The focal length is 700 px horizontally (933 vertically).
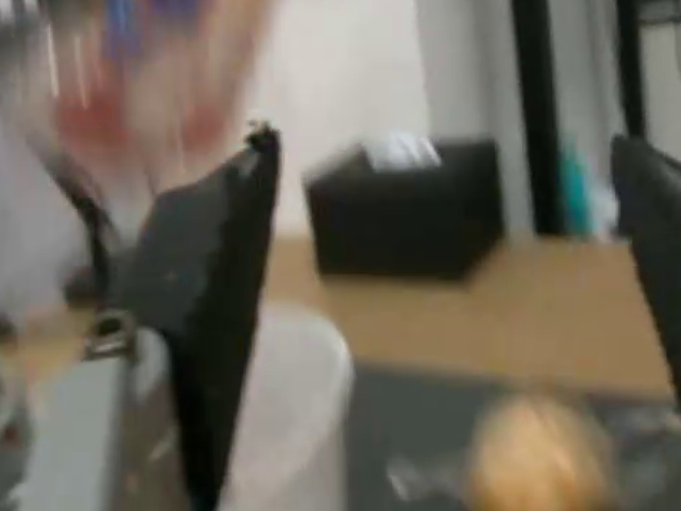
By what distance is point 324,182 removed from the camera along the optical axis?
82.6cm

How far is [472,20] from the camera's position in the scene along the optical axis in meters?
0.933

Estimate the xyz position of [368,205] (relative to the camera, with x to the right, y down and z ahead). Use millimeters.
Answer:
(33, -44, 783)

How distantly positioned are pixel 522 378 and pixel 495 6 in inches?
20.94

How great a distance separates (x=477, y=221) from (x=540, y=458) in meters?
0.374

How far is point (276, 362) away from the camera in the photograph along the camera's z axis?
0.528 metres

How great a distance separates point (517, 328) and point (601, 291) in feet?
0.310

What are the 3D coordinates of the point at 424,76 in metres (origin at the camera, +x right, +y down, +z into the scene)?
(0.105, -0.169, 0.854)

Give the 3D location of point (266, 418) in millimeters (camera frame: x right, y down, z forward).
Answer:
(-54, 90, 538)

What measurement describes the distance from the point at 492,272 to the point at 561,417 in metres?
0.347

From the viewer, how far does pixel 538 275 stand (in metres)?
0.731

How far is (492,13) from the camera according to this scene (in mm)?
973

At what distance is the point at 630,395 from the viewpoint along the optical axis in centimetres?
52.1

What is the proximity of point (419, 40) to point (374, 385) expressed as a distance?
365 mm

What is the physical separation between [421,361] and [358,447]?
11.9cm

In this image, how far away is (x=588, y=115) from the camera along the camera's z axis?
4.514 ft

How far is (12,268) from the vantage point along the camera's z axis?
1.355 metres

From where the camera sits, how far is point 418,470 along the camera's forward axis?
1.691ft
